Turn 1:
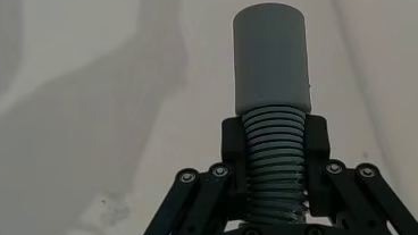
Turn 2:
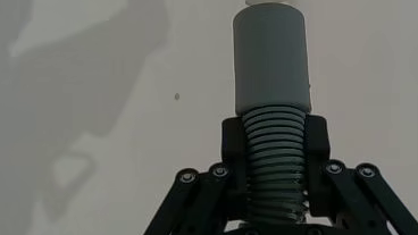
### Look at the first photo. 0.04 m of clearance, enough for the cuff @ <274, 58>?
yes

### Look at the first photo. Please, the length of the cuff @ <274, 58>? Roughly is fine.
0.04 m

